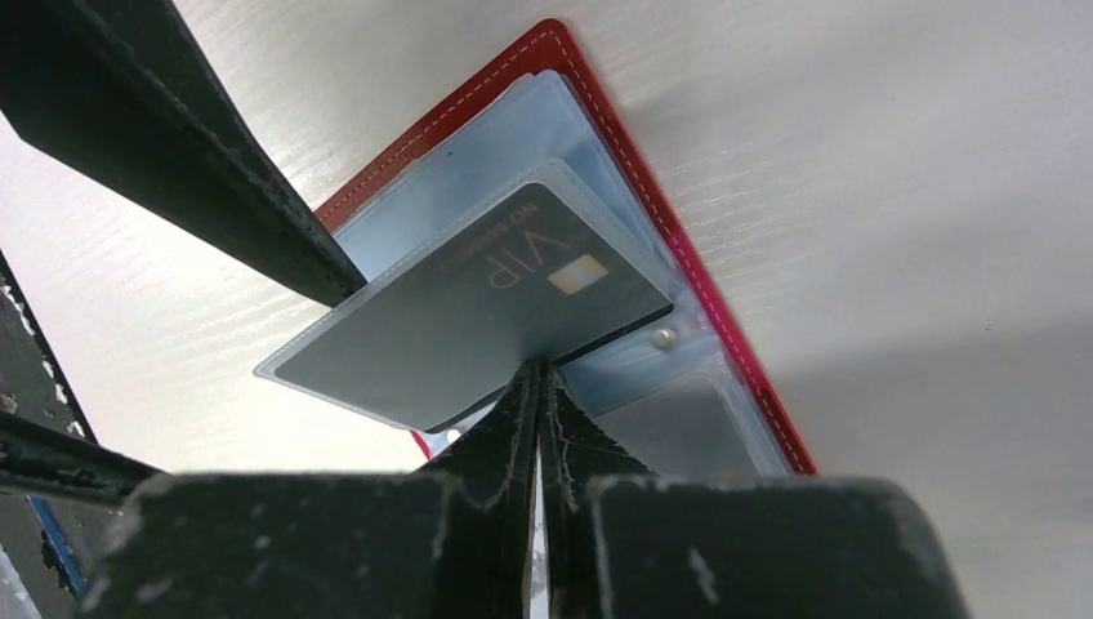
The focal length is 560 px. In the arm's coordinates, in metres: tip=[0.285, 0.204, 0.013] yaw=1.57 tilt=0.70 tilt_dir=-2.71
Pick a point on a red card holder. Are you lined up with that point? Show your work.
Red card holder: pixel (544, 50)
Spot straight below the gripper: (545, 366)
Offset right in the picture ≈ 0.001 m
Offset up in the picture ≈ 0.080 m
Picture right, in the arm's axes = (cos(yaw), sin(yaw)) = (cos(1.57), sin(1.57)) = (0.001, 1.000)
Picture up, in the arm's axes = (-sin(yaw), cos(yaw)) = (-1.000, 0.001)
Move = offset right × picture right + offset up × picture up = 0.001 × (0.001, 1.000) + 0.080 × (-1.000, 0.001) = (-0.080, 0.001) m
Target = tip + move = (0.285, 0.204) + (-0.080, 0.001) = (0.205, 0.205) m
Length of the move = √((-0.080)² + 0.001²) = 0.080 m
Lined up (within 0.02 m)? 0.080 ≥ 0.02, so no
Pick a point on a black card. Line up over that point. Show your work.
Black card: pixel (529, 290)
Spot straight below the gripper: (545, 366)
Offset right in the picture ≈ 0.004 m
Offset up in the picture ≈ 0.027 m
Picture right, in the arm's axes = (cos(yaw), sin(yaw)) = (cos(1.57), sin(1.57)) = (0.001, 1.000)
Picture up, in the arm's axes = (-sin(yaw), cos(yaw)) = (-1.000, 0.001)
Move = offset right × picture right + offset up × picture up = 0.004 × (0.001, 1.000) + 0.027 × (-1.000, 0.001) = (-0.027, 0.004) m
Target = tip + move = (0.285, 0.204) + (-0.027, 0.004) = (0.258, 0.208) m
Length of the move = √((-0.027)² + 0.004²) = 0.027 m
Lined up before moving (within 0.02 m)? 0.027 ≥ 0.02, so no
